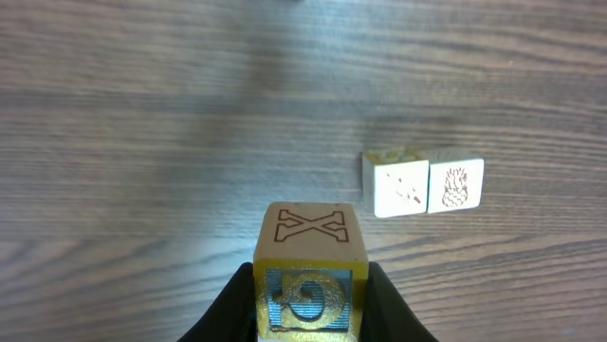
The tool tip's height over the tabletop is four inches.
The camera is seven inches above the tabletop.
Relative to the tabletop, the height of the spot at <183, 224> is zero inches.
